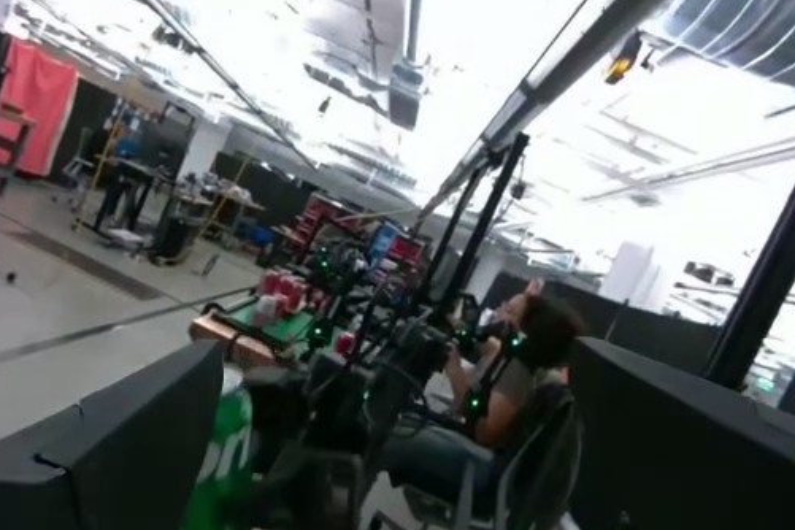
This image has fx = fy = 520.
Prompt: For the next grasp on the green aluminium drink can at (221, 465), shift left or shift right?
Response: Aligning the TCP with the green aluminium drink can at (221, 465) requires a shift to the left.

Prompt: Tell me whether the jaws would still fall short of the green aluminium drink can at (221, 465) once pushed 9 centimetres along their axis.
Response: Yes.

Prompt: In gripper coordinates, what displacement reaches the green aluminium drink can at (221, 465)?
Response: In the end effector's own frame, reaching the green aluminium drink can at (221, 465) takes a move of 11.3 centimetres left, 21.7 centimetres down and 22.3 centimetres forward.

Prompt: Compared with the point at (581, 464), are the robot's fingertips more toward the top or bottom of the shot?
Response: The robot's fingertips are closer to the top edge than the point at (581, 464).

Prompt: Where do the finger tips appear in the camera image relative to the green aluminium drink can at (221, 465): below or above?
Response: In the camera image, the finger tips are above the green aluminium drink can at (221, 465).

